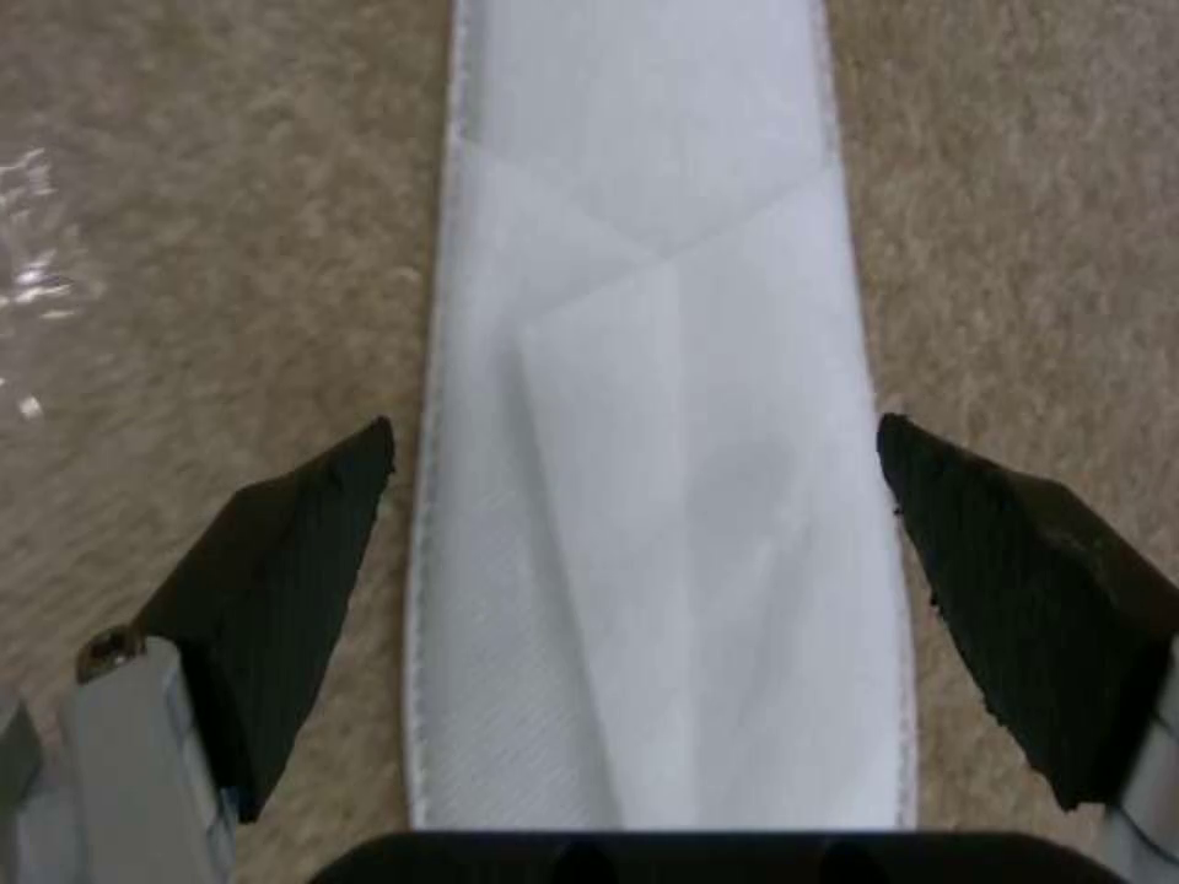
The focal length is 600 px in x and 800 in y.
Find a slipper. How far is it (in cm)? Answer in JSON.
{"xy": [662, 367], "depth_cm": 13.4}
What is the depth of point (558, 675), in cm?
12.5
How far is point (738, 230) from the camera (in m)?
0.14
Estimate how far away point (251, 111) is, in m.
0.13
